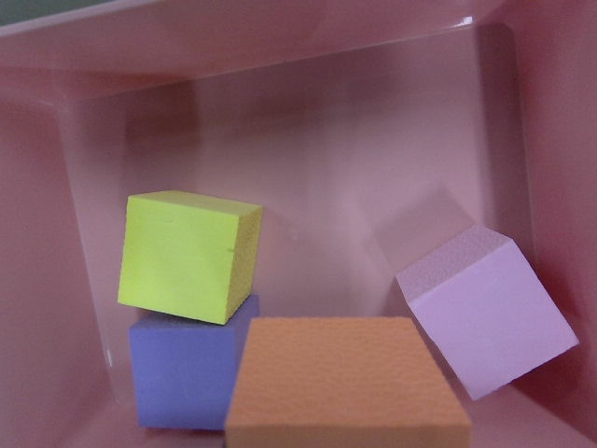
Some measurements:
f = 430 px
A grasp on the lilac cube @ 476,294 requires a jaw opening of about 0.058 m.
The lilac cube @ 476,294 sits 0.213 m from the camera.
